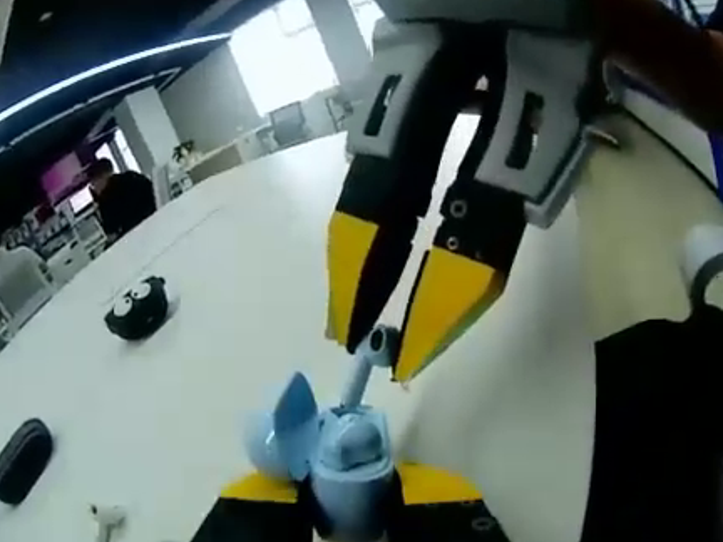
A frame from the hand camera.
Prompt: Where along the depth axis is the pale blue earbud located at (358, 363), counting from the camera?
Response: Roughly 11.7 cm.

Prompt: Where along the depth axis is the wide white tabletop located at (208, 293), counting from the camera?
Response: Roughly 30.9 cm.

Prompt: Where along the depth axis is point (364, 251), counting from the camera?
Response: Roughly 11.6 cm.

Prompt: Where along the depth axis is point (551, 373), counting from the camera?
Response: Roughly 13.0 cm.

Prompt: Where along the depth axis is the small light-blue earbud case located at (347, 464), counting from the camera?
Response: Roughly 7.6 cm.

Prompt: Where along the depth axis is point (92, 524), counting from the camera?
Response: Roughly 11.6 cm.

